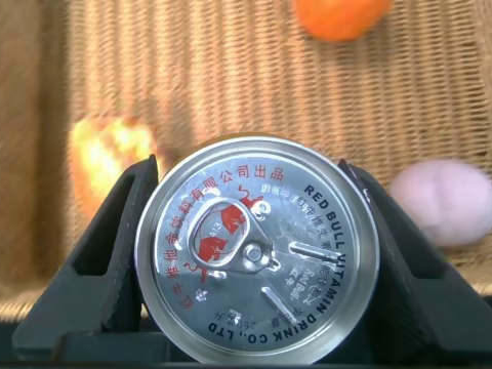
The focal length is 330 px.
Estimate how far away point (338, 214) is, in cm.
9.2
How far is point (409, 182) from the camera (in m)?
0.238
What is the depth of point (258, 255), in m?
0.091
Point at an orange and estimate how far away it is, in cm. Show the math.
Position in the image: (339, 15)
Edges: (298, 20), (377, 20)
Size in the image = 377 - 298 = 79 px
Actual size ~ 5.8 cm
Depth = focal length * actual size / size in the image = 330 * 5.8 / 79 = 24.2 cm
